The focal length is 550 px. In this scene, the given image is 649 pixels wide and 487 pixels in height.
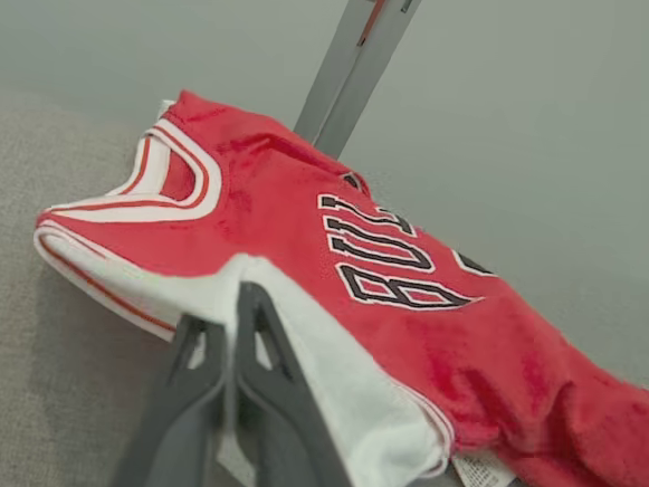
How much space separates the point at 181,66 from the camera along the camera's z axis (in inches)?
26.17

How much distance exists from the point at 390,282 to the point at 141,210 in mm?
128

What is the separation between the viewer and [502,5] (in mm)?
692

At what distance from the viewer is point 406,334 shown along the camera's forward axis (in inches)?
10.00

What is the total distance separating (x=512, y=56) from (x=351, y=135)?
0.21m

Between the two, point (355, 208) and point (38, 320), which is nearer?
point (38, 320)

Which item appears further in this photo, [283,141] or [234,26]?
[234,26]

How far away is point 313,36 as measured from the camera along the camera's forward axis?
67.3cm

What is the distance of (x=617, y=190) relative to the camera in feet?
2.86

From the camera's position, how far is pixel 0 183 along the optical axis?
271mm

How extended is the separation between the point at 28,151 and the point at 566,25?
64.9 cm

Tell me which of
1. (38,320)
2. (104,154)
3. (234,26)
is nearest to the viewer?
(38,320)

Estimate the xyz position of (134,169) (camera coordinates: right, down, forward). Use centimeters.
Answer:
(-11.4, -4.7, 31.9)

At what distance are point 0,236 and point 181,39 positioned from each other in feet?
1.56

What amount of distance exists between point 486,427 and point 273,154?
0.19 meters

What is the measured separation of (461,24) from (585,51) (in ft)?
0.54

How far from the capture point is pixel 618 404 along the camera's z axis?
0.860 feet

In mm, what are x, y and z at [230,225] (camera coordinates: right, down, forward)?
(-49, -11, 287)

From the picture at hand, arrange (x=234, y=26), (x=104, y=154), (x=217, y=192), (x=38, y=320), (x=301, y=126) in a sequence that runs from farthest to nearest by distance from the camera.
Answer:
(x=301, y=126)
(x=234, y=26)
(x=104, y=154)
(x=217, y=192)
(x=38, y=320)

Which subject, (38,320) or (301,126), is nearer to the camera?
(38,320)

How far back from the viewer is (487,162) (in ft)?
2.66

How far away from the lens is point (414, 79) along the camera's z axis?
0.73 metres

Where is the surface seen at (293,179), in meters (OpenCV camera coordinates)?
(-0.019, -0.038, 0.324)
